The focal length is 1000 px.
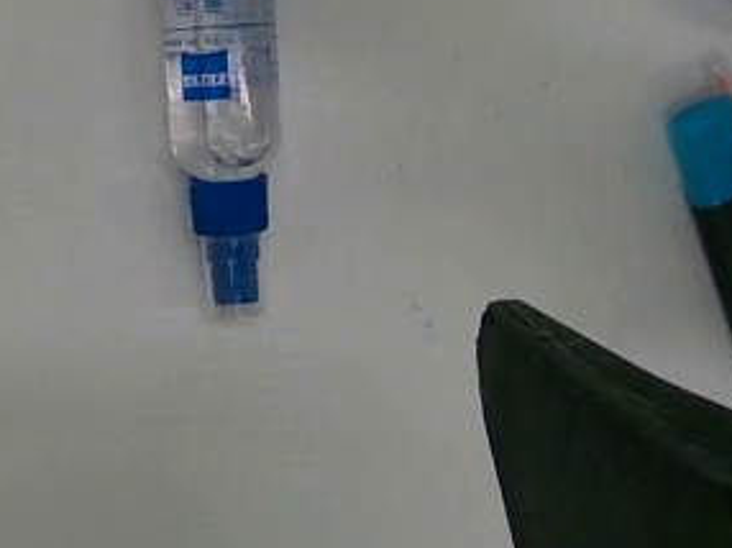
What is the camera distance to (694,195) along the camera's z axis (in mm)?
370

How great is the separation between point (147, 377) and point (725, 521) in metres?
0.234

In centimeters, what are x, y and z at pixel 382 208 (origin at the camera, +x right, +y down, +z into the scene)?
(0.5, -2.1, 32.4)

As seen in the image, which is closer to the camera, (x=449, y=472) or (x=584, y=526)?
(x=584, y=526)

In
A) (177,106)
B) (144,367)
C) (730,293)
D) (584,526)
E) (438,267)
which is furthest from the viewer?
(730,293)

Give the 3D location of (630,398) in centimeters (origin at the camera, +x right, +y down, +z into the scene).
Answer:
(2.6, 1.2, 10.7)

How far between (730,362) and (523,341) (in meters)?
0.291

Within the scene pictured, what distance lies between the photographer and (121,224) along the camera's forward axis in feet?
0.941

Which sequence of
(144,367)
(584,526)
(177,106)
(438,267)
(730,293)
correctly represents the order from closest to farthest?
1. (584,526)
2. (177,106)
3. (144,367)
4. (438,267)
5. (730,293)

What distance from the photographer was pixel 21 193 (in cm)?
27.2

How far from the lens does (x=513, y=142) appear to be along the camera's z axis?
34.2 cm

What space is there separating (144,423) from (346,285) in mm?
77

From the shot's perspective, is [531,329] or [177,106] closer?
[531,329]

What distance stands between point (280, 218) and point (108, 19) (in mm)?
80

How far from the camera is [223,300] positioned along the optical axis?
0.946ft

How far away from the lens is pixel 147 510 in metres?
0.306

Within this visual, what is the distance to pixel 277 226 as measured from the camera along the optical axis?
309 millimetres

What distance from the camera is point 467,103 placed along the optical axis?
1.088 feet

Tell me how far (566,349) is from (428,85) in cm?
21.2

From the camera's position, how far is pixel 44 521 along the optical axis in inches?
11.51

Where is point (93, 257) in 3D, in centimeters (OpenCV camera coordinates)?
(-7.9, -0.5, 28.5)

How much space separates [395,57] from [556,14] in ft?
0.202

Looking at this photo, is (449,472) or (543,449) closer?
(543,449)
